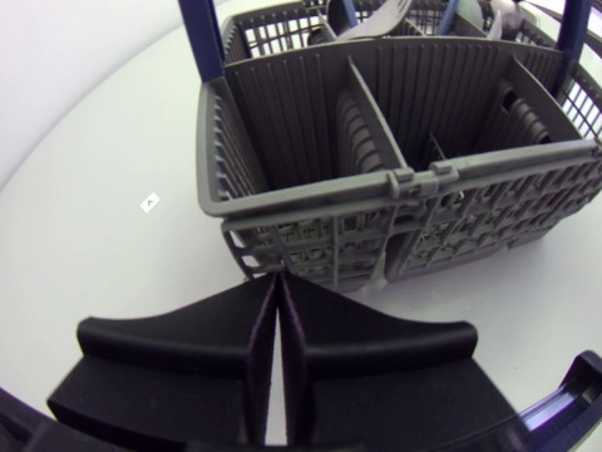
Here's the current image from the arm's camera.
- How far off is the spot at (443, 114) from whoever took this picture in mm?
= 177
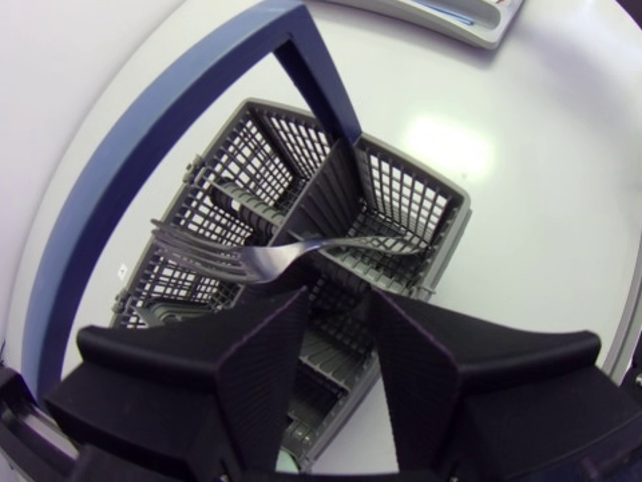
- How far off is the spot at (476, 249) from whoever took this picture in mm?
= 233
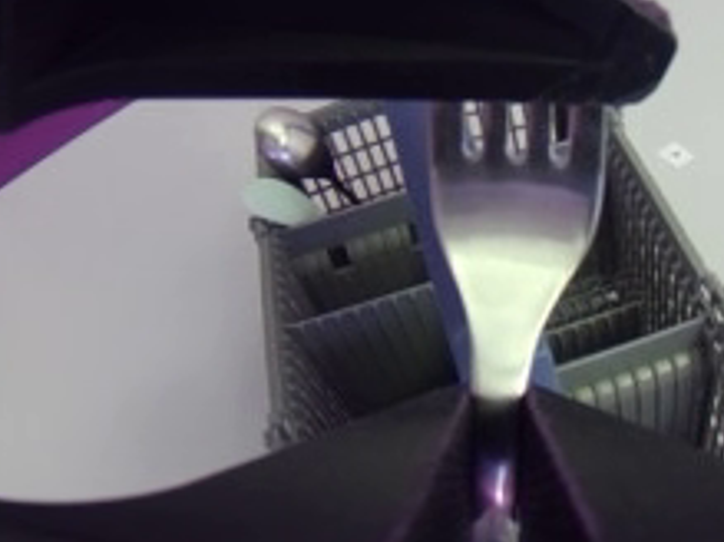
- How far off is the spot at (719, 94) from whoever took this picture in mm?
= 437
